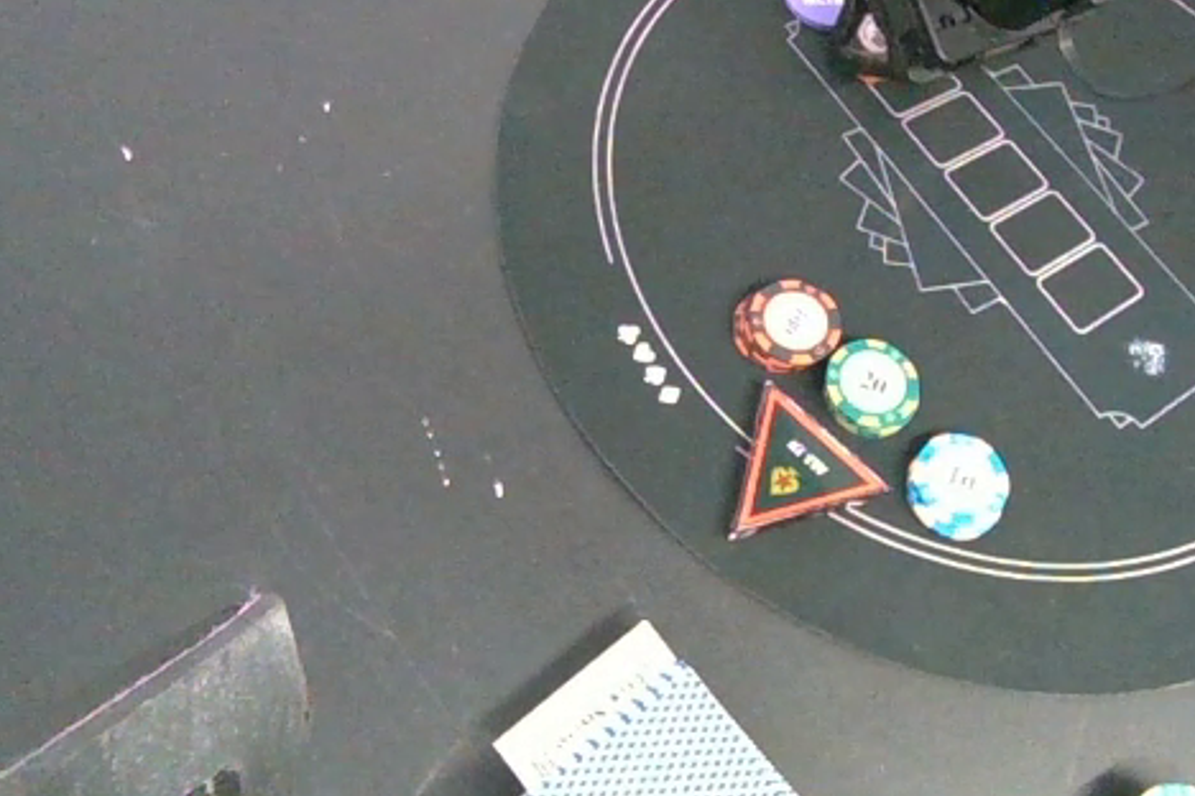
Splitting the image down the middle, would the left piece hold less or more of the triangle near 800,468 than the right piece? less
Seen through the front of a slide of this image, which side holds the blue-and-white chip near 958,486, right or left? right
